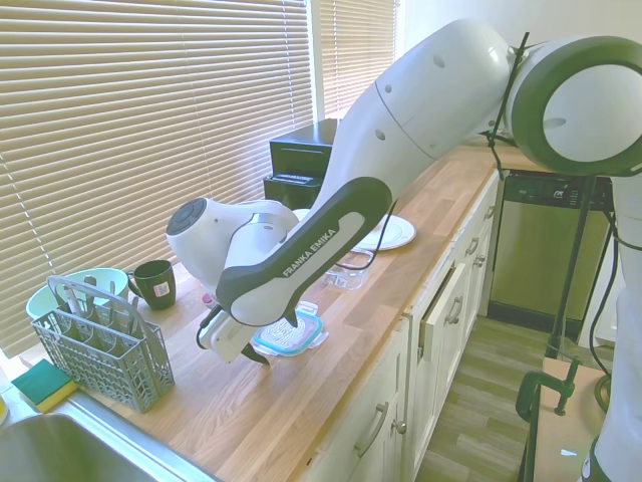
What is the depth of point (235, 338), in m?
0.648
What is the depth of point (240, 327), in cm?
65.1
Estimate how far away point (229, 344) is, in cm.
64.1
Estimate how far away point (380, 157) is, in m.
0.398
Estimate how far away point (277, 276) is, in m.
0.449
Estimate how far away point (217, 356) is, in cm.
63.8
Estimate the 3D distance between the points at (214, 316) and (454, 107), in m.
0.454
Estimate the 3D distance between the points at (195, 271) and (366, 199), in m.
0.285
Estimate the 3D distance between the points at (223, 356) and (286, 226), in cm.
25.5
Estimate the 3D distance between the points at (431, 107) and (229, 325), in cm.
44.5
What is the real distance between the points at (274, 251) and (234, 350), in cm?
27.8
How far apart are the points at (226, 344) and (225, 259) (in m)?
0.164
